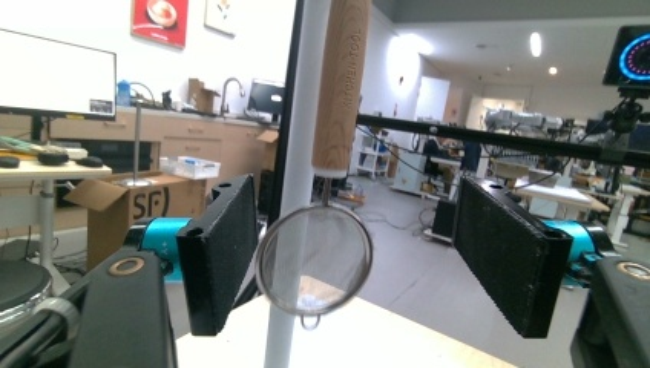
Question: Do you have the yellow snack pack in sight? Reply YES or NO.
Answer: NO

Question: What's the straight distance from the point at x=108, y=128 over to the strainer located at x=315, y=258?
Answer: ~249 centimetres

